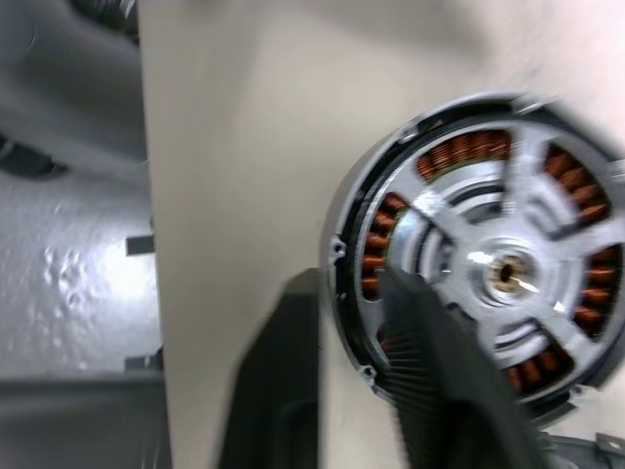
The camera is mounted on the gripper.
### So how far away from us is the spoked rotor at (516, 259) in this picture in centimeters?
Around 10.2 cm.

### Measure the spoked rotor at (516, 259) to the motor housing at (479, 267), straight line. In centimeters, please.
Around 1.0 cm.

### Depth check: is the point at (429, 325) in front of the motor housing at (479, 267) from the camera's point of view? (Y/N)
Y.

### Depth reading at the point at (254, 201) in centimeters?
Around 13.1 cm.

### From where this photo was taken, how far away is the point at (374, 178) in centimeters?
Around 10.8 cm.

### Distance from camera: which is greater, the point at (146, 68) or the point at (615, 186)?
The point at (146, 68).

